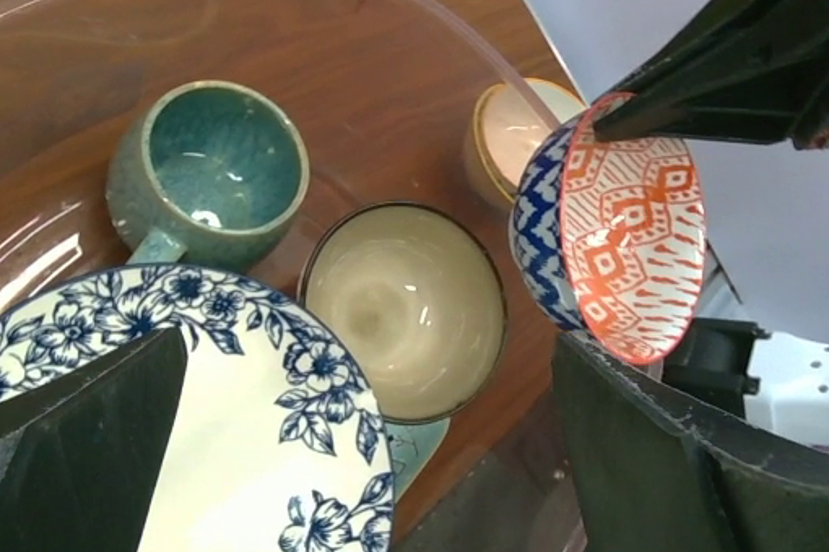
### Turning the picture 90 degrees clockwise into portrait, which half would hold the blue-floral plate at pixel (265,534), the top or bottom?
top

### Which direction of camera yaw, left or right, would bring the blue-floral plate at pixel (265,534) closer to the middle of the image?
left

